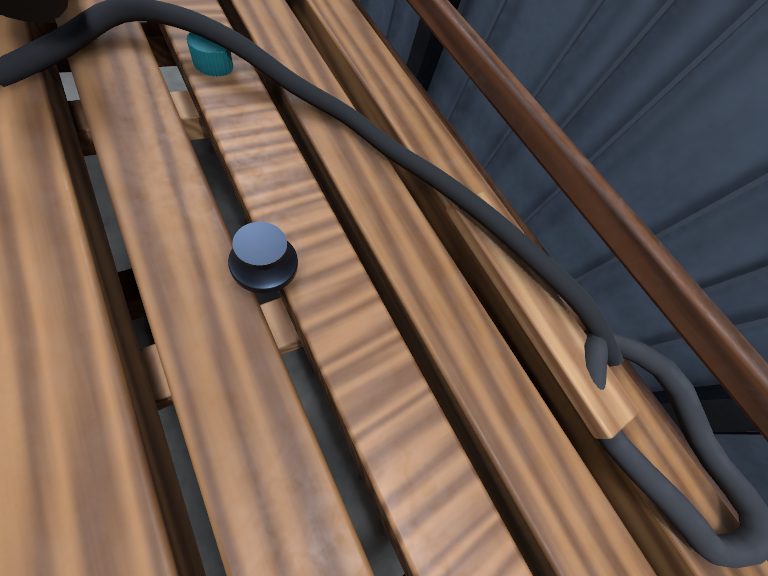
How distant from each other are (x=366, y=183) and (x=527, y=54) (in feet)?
4.093

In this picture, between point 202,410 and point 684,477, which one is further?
point 684,477

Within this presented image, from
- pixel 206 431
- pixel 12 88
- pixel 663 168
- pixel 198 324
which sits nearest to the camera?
pixel 206 431

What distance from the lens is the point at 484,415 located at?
477 mm

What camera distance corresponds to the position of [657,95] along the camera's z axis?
988 millimetres

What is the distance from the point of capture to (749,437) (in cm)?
109.6

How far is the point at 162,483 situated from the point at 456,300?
0.486 m

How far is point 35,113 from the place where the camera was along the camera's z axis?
502 mm

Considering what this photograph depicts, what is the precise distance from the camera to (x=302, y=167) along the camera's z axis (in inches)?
23.25

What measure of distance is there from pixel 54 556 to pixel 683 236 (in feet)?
5.442

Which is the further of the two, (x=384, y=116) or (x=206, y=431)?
(x=384, y=116)

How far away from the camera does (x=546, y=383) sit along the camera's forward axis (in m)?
0.580

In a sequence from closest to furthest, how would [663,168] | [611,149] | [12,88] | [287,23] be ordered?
1. [12,88]
2. [287,23]
3. [663,168]
4. [611,149]

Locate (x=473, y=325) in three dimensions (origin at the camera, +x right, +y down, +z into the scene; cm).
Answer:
(15.6, 6.5, 53.8)

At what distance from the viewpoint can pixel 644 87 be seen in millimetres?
1042

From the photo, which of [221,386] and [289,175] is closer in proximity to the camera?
[221,386]

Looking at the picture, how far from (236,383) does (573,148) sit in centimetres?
70.9

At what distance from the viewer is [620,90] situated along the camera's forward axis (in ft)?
3.604

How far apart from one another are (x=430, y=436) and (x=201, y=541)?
1048mm

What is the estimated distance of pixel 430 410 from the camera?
46.0 cm

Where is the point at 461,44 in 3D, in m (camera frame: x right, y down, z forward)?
(0.175, -0.550, 0.696)

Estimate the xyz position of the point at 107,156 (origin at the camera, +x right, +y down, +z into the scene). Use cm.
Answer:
(-45.0, -21.4, 50.2)

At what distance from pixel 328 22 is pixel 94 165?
4.455 feet
